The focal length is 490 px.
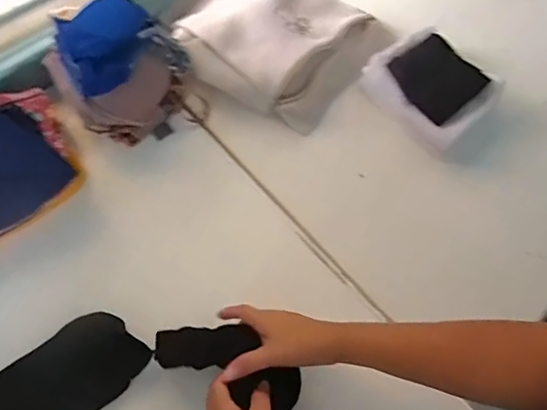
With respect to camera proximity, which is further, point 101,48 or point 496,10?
point 496,10

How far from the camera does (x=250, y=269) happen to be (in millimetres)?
612

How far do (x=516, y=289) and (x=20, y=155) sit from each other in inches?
28.37

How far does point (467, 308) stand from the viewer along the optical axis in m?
0.781

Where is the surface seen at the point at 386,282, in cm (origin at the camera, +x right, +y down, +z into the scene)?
(18.5, 12.7, 80.1)

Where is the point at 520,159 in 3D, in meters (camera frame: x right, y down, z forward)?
(0.361, -0.067, 0.720)

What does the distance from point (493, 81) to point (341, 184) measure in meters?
0.256

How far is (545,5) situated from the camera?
0.831m

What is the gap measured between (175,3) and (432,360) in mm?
629

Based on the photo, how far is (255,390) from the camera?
49.3 cm

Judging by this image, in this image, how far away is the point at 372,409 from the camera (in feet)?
1.945

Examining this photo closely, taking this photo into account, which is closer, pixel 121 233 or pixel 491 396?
pixel 491 396

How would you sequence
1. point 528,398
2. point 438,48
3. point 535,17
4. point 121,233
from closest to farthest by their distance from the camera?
point 528,398, point 121,233, point 438,48, point 535,17

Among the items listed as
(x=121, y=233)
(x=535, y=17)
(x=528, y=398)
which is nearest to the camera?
(x=528, y=398)

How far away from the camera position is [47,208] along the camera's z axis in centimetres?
62.0

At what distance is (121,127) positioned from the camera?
2.203 ft

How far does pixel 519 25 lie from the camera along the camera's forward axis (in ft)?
2.754

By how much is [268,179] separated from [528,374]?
1.567 feet

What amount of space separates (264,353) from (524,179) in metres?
0.479

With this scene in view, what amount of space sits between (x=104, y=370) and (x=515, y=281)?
23.55 inches

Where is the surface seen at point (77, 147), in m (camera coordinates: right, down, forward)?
(-0.260, -0.076, 0.655)

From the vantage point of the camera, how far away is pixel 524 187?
0.723 metres

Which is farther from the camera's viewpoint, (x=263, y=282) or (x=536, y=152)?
(x=536, y=152)
